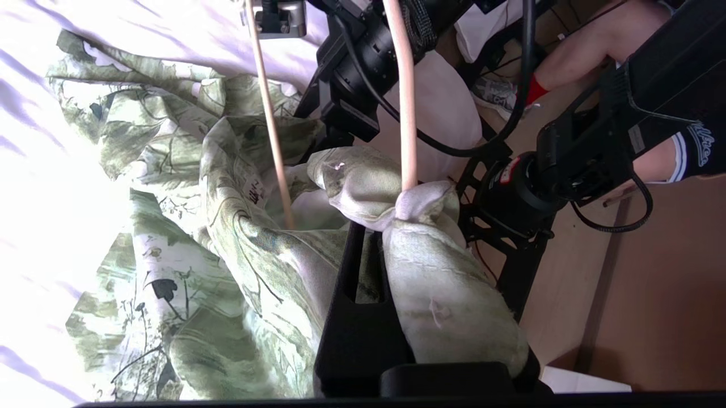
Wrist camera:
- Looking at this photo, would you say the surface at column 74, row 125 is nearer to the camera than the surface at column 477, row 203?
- yes
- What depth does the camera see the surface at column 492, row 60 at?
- 55.7 inches
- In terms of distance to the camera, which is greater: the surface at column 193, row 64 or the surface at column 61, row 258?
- the surface at column 193, row 64
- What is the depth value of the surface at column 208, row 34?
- 15.7 inches
